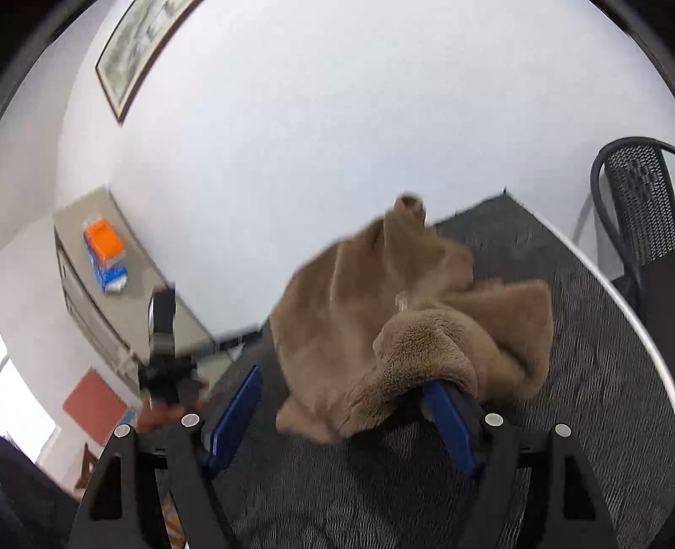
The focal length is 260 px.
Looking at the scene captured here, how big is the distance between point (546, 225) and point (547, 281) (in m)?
0.152

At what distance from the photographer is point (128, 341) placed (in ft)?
3.155

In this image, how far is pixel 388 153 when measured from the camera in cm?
61.9

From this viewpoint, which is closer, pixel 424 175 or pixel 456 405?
pixel 456 405

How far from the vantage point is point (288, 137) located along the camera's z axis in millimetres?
649

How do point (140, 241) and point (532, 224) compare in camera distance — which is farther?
point (140, 241)

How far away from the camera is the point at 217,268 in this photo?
1023mm

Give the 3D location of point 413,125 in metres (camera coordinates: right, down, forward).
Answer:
(0.190, -0.438, 0.557)

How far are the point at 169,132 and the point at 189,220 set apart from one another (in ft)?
1.272

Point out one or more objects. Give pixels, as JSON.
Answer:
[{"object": "beige cabinet", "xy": [110, 295]}]

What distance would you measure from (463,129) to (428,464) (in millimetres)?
716

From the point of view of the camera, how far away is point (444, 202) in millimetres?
655

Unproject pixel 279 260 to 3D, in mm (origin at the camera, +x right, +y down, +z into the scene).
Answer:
(-222, -115, 915)

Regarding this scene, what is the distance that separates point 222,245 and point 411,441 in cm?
97.0

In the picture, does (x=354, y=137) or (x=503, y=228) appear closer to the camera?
(x=503, y=228)

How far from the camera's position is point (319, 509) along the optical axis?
0.597 ft

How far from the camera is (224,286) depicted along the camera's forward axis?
1.071m

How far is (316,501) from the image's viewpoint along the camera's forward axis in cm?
19.3
